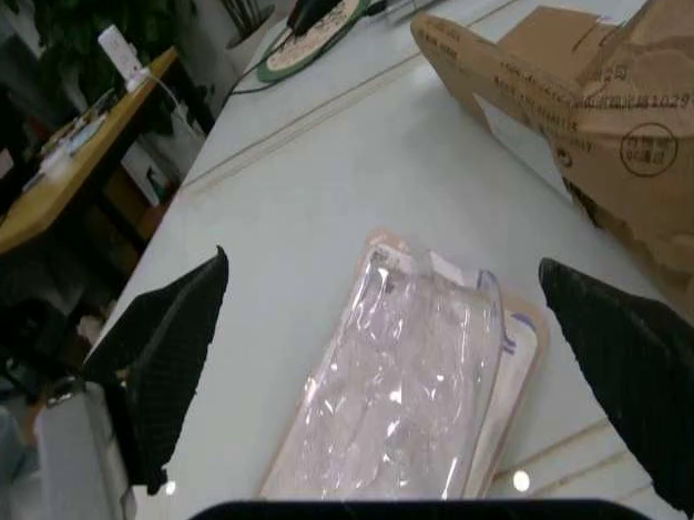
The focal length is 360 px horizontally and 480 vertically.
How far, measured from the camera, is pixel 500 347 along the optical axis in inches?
6.90

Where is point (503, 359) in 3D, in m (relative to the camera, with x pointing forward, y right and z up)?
(0.176, 0.078, -0.037)

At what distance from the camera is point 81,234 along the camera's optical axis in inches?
41.50

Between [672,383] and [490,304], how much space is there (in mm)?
115

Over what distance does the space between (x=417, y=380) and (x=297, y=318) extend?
103 mm

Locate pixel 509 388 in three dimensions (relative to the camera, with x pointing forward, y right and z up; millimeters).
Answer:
(168, 77, -45)

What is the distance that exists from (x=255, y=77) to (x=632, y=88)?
578 millimetres

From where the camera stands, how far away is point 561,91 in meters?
0.155

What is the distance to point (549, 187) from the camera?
21.7 centimetres

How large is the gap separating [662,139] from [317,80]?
0.409 meters

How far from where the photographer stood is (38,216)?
1.008 m

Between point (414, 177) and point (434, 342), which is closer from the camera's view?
point (434, 342)

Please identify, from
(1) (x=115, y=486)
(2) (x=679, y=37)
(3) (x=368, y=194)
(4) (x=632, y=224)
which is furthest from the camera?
(3) (x=368, y=194)

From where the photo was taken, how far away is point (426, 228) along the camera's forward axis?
0.247 metres

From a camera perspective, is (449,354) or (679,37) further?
(449,354)

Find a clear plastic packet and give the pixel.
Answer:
(409,397)

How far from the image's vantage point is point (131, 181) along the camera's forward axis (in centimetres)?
276.0

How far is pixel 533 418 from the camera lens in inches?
6.24
